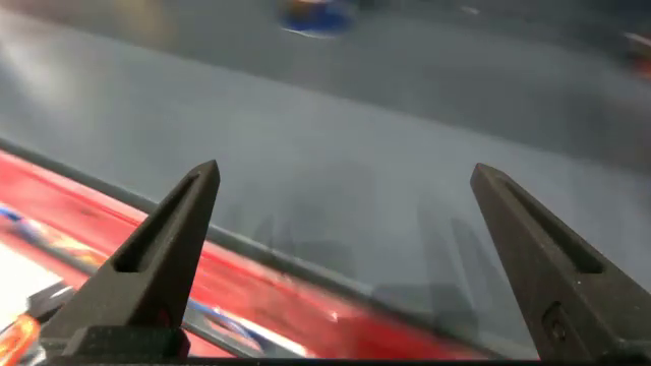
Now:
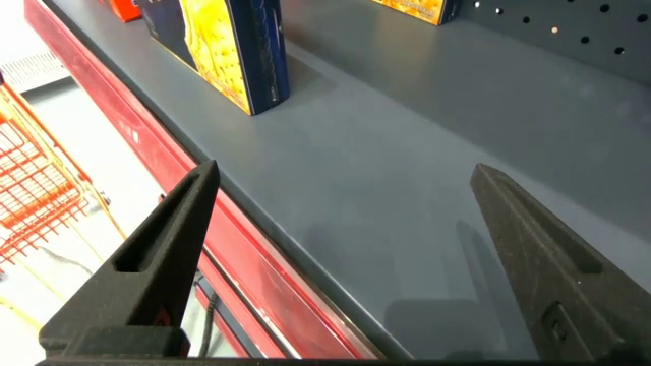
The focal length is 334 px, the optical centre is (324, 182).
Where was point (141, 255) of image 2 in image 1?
on the gripper
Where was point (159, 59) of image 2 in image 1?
out of view
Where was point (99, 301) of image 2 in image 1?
on the gripper
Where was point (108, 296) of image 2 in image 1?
on the gripper
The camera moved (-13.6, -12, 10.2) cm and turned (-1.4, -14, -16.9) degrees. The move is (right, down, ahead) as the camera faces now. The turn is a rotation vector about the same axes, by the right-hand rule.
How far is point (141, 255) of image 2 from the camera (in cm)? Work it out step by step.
Match in image 1: it moves with the camera, so can't triangulate
Depth ≈ 8.3 cm
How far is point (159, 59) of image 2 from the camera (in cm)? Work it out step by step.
Match in image 1: out of view, so can't triangulate
Depth ≈ 27.7 cm
